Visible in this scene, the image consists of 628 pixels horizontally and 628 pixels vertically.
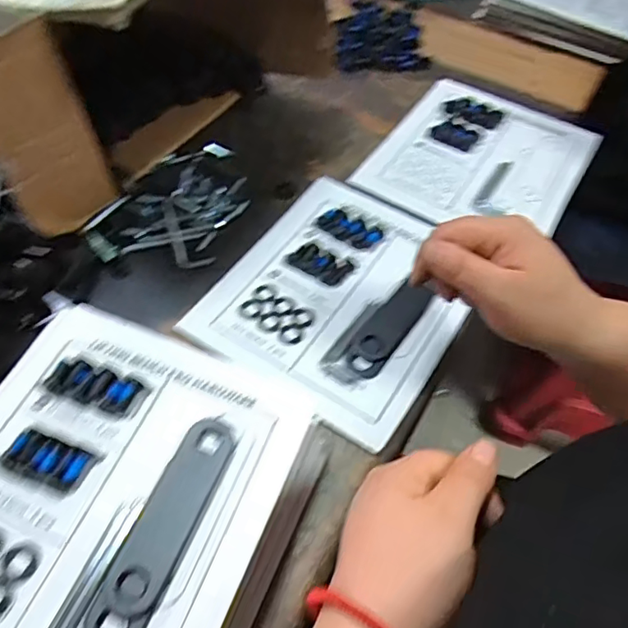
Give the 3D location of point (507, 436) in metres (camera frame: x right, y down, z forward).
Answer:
(0.410, 0.259, 1.197)

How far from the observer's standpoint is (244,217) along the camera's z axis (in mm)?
536

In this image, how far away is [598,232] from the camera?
0.75 metres

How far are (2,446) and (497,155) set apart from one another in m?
0.53

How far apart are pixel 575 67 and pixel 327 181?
0.41 meters

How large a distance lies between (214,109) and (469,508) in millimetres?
492

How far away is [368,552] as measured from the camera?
9.58 inches

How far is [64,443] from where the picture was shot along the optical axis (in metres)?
0.33

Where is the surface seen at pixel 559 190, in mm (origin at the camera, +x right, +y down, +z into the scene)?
(249, -125, 573)

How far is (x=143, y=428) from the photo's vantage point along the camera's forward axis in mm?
345

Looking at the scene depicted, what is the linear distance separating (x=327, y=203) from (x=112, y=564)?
0.37 m

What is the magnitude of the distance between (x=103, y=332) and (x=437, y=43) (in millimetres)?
602

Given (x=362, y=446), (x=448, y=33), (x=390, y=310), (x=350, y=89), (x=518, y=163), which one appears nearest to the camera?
(x=362, y=446)

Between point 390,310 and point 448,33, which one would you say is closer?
point 390,310

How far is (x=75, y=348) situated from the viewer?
0.37 metres

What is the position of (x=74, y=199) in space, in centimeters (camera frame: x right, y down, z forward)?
(-20.7, -9.9, 47.5)

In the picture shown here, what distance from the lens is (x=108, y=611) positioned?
0.28 meters

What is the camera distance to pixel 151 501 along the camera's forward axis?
316mm

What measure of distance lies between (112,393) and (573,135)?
0.56 metres

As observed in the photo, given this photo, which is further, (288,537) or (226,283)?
(226,283)

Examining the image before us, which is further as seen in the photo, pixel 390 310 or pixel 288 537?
pixel 390 310

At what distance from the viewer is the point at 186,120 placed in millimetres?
600

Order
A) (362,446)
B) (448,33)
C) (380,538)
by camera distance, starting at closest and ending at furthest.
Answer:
(380,538) < (362,446) < (448,33)
